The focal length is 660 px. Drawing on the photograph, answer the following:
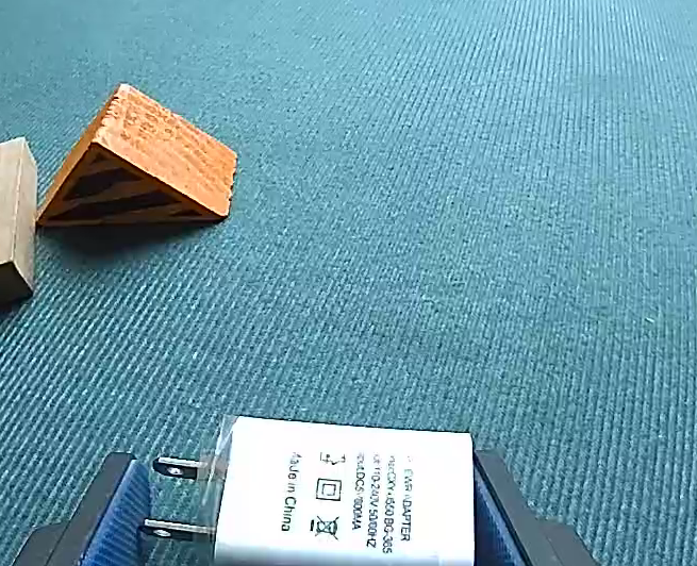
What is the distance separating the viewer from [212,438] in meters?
0.13

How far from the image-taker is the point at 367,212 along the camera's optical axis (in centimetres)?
17.7

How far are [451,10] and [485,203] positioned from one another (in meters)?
0.12

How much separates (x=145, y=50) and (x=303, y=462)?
202 mm

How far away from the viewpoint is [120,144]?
0.524 ft

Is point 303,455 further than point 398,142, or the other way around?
point 398,142

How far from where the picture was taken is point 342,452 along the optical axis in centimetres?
10.7

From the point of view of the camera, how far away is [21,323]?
15.3cm

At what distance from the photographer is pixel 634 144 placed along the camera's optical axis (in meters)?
0.20

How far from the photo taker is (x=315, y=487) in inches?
4.04

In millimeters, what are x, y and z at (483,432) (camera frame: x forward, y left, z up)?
(133, -28, -31)

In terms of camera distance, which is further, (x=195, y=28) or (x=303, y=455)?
(x=195, y=28)

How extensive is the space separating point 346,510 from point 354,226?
89 mm

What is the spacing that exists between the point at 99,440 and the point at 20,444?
20 millimetres

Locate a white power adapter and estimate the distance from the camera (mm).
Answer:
(344,509), 101 mm

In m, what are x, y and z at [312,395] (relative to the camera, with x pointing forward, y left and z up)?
(0.139, 0.008, -0.024)

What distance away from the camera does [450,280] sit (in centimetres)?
16.1

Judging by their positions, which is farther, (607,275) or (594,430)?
(607,275)
